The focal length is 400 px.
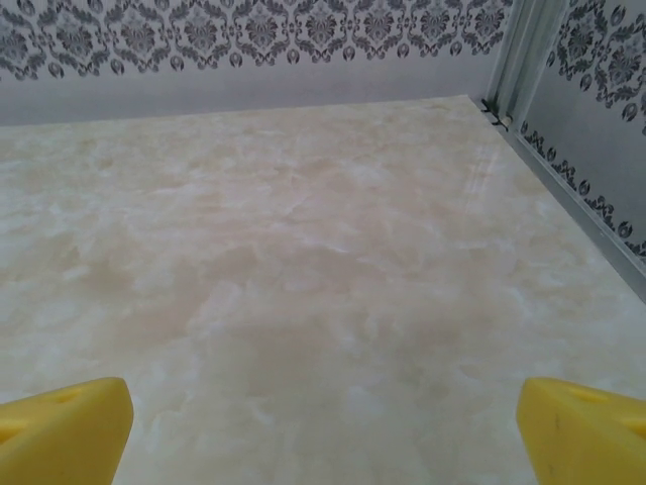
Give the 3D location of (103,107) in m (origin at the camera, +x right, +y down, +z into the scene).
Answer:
(-0.254, -0.160, 0.453)

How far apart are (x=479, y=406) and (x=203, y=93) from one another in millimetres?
425

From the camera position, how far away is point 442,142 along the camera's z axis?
38.5 cm

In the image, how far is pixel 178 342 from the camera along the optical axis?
22.7cm

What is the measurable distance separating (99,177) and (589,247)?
39.3 centimetres

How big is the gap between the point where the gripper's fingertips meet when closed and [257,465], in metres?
0.116

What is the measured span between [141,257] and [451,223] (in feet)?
0.742

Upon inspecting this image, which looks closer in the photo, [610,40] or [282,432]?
[282,432]

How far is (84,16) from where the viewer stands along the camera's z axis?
15.61 inches

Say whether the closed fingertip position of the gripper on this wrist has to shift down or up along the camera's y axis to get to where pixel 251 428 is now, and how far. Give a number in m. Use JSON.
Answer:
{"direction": "down", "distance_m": 0.054}

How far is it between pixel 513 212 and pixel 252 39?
32.3cm

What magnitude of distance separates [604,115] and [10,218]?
51.1 cm

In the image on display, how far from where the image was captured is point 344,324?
0.782 feet

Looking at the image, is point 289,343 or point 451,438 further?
point 289,343

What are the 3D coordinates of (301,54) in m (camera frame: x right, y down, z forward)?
(-0.025, -0.216, 0.443)

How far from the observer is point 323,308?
24.6 cm

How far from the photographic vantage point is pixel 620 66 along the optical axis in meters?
0.347

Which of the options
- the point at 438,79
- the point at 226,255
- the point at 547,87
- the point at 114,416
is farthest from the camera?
the point at 438,79

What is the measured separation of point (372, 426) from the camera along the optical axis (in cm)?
19.7

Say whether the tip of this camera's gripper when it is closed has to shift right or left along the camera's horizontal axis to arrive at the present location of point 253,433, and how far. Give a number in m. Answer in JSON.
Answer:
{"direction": "left", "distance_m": 0.035}

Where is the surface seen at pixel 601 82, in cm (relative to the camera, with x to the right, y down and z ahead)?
(25.9, -15.3, 36.6)

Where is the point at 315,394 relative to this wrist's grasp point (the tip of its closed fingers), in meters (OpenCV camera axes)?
(-0.005, 0.042, 0.115)

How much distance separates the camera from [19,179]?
12.89 inches

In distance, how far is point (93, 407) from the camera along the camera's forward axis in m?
0.080

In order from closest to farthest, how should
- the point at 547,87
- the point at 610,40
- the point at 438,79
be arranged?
the point at 610,40, the point at 547,87, the point at 438,79

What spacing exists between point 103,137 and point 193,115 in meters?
0.090

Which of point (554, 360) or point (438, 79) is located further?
point (438, 79)
